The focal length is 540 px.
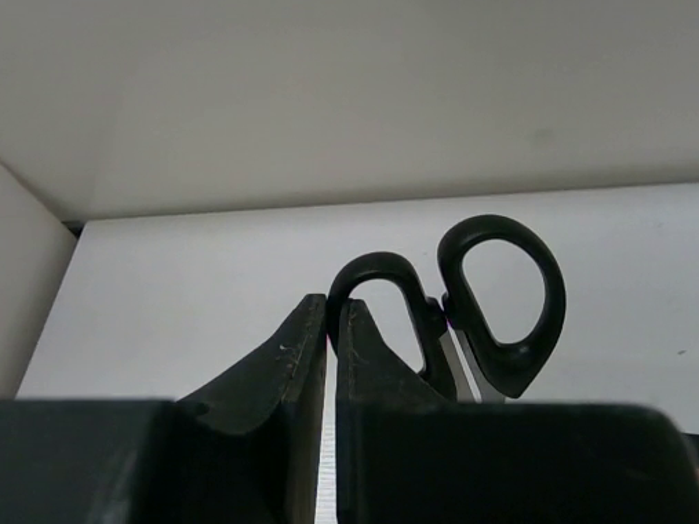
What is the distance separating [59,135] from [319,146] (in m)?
0.236

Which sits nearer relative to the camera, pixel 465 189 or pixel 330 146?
pixel 330 146

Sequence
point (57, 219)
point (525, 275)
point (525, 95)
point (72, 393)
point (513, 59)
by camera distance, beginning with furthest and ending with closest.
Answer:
point (57, 219) > point (72, 393) > point (525, 275) > point (525, 95) > point (513, 59)

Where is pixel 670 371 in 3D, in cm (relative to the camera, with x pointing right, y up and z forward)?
(22.9, -7.8, 38.1)

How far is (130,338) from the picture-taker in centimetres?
50.6

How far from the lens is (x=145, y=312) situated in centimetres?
51.7

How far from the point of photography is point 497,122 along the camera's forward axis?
424mm

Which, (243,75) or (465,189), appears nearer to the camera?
(243,75)

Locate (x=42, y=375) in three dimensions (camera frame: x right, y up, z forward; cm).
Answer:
(-29.0, -10.7, 50.7)

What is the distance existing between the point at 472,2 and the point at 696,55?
160 millimetres

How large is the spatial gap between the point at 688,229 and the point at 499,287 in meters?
0.159

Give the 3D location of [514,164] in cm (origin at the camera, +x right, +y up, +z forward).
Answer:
(14.3, 8.4, 46.4)

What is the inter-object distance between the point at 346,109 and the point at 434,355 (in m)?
0.311

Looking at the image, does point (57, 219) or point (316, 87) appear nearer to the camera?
point (316, 87)

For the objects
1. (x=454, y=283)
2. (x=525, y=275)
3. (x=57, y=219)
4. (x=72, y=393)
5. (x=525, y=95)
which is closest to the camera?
(x=454, y=283)

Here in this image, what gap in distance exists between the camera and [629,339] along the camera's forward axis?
0.400 metres

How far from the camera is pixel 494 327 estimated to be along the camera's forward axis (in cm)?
43.0

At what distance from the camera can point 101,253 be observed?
57.2 centimetres

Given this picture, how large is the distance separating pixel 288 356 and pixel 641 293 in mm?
393

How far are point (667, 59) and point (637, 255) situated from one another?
15.2 centimetres

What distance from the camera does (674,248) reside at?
1.398 feet

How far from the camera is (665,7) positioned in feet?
1.073

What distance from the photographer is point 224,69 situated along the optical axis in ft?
1.315
